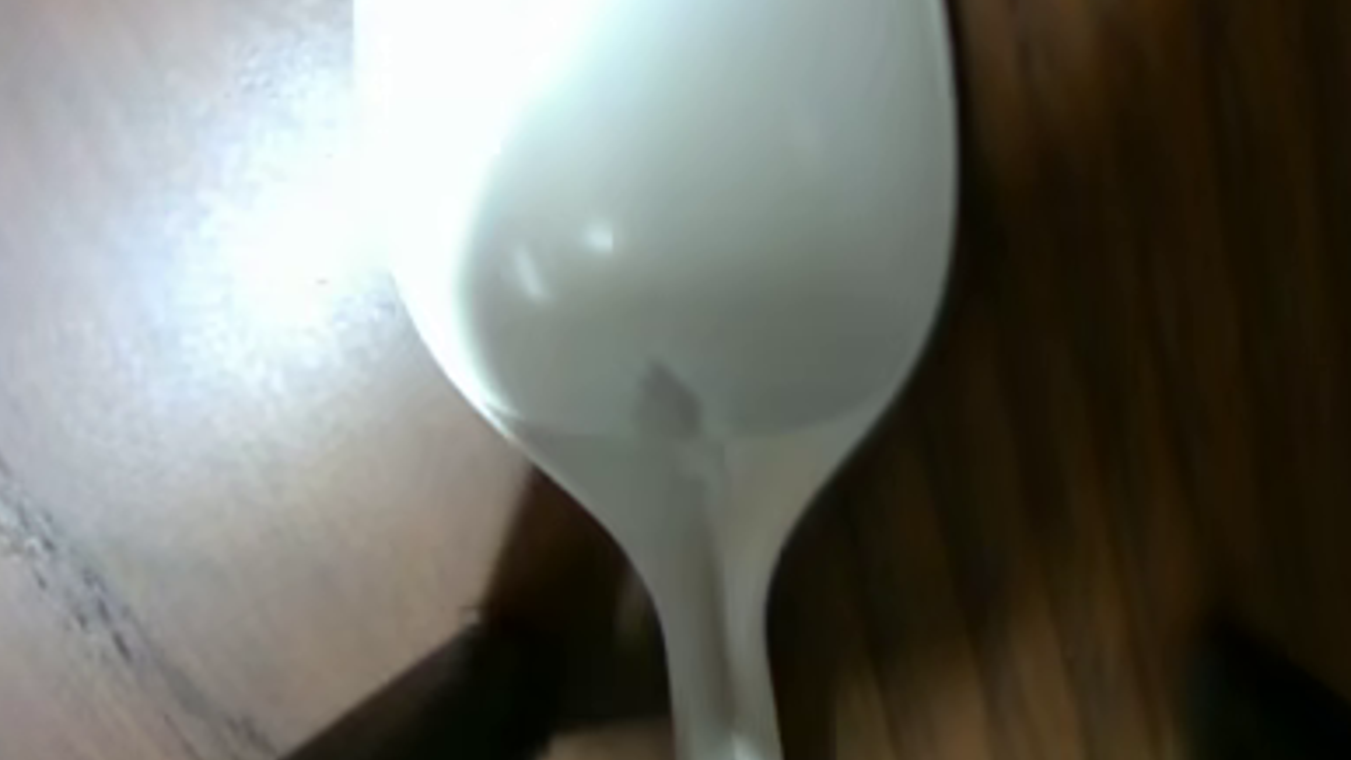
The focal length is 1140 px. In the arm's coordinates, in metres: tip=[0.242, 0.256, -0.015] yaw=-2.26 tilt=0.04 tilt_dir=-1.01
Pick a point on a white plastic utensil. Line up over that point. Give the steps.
White plastic utensil: pixel (652, 57)
Going straight down, the gripper lands at: (832, 676)
Offset right in the image ~ -0.011 m
Offset up in the image ~ 0.053 m
Image right, in the arm's axes = (cos(yaw), sin(yaw)) = (cos(-2.26), sin(-2.26)) = (-0.636, -0.772)
Image up, in the arm's axes = (-sin(yaw), cos(yaw)) = (0.772, -0.636)
Move = offset right * image right + offset up * image up = -0.011 * (-0.636, -0.772) + 0.053 * (0.772, -0.636) = (0.048, -0.025) m
New position = tip + move = (0.242, 0.256) + (0.048, -0.025) = (0.290, 0.231) m
Distance to move = sqrt(0.048**2 + (-0.025)**2) = 0.054 m
Lined up already (within 0.02 m)? 0.054 >= 0.02, so no
